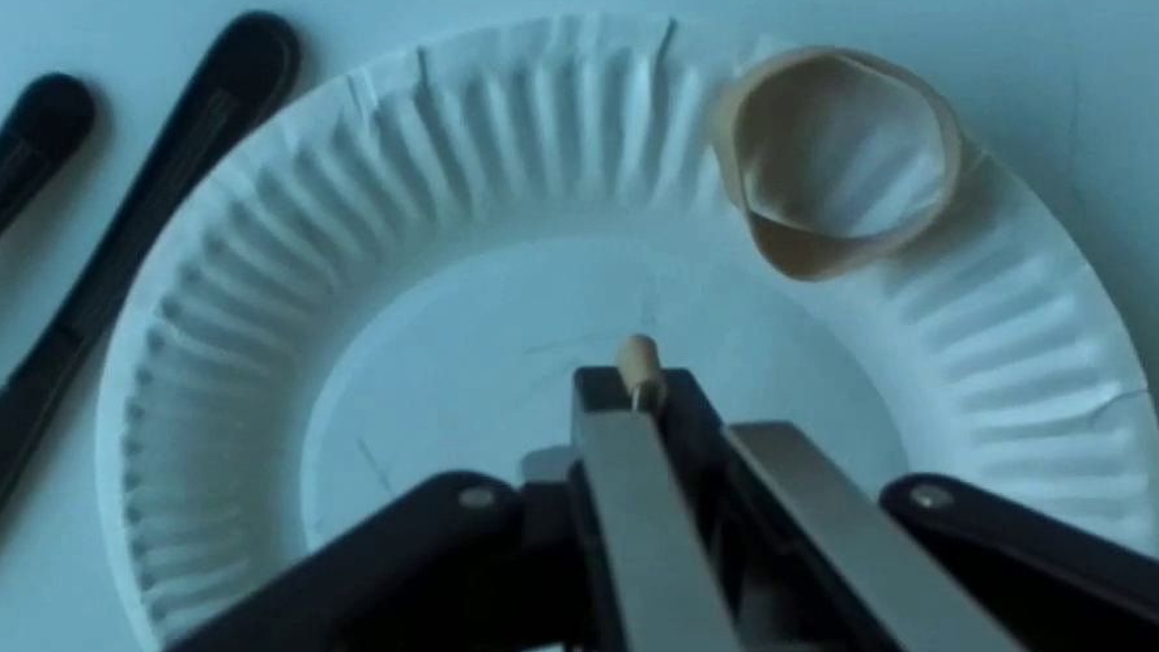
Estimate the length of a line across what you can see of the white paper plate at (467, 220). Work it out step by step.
Physical span ≈ 20.0 cm
Edges: (108, 357), (1087, 266)
Span in the image = √((1087 − 108)² + (357 − 266)²) = 983 px
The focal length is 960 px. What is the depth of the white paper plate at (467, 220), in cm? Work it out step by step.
Distance from the camera = focal length × physical span / span in the image = 960 × 20.0 / 983 = 19.5 cm
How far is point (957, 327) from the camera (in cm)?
19.4
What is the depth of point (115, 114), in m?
0.215
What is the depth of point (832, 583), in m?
0.099
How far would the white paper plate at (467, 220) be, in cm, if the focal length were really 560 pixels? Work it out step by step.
Distance from the camera = focal length × physical span / span in the image = 560 × 20.0 / 983 = 11.4 cm
